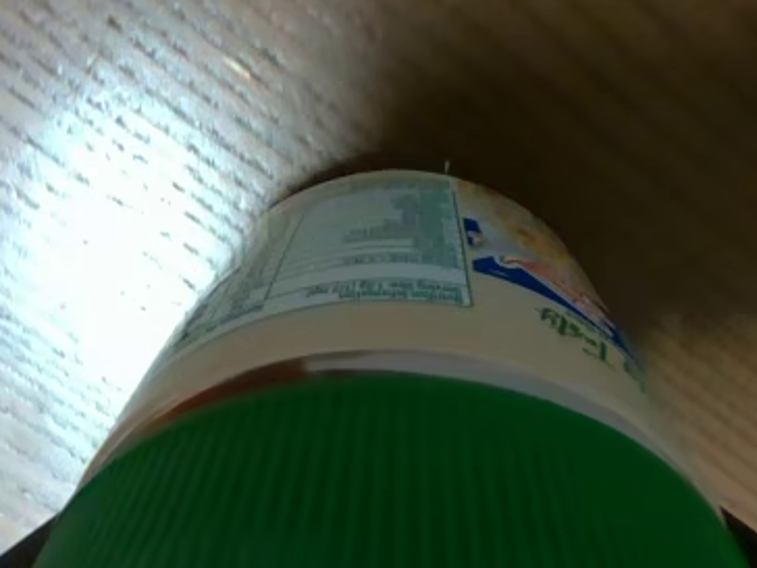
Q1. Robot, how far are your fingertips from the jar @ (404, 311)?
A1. It measures 3.8 centimetres.

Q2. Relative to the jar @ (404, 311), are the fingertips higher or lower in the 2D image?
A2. In the 2D image, the fingertips appear lower than the jar @ (404, 311).

